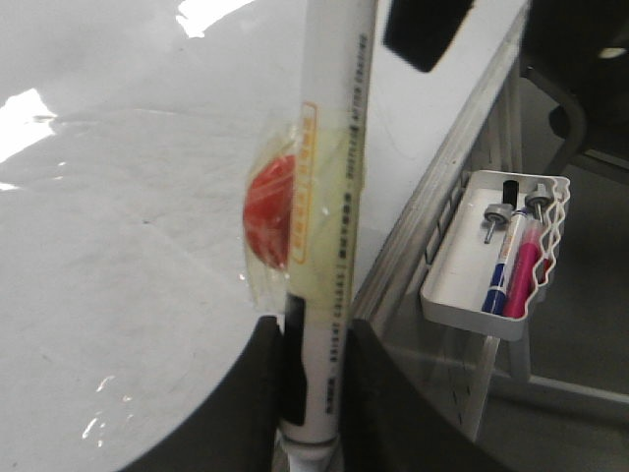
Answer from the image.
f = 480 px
How far away from the viewer does the pen at pixel (x=328, y=245) sit?
Options: 7 centimetres | 16 centimetres | 10 centimetres | 26 centimetres
10 centimetres
Pixel (x=251, y=423) or pixel (x=119, y=51), which one's closer?
Options: pixel (x=119, y=51) | pixel (x=251, y=423)
pixel (x=251, y=423)
Along the viewing direction, how far away is pixel (x=477, y=450)?
Options: 7 centimetres | 11 centimetres | 3 centimetres | 4 centimetres
7 centimetres
Quick check: how far is the pen at pixel (x=328, y=245) from pixel (x=69, y=381)?
Options: 11 centimetres | 21 centimetres
11 centimetres
Estimate depth: pixel (x=385, y=389).
Options: 17 centimetres | 6 centimetres | 12 centimetres | 8 centimetres
8 centimetres
What's the distance from my viewpoint to pixel (x=69, y=381)?
Options: 16 centimetres | 8 centimetres
16 centimetres
Looking at this photo, what's the depth of pixel (x=167, y=227)?
Options: 20 centimetres | 44 centimetres
20 centimetres
Tell me how far into the scene pixel (x=552, y=179) sits, measured from the camera.
Options: 52 centimetres | 23 centimetres | 35 centimetres | 77 centimetres
52 centimetres
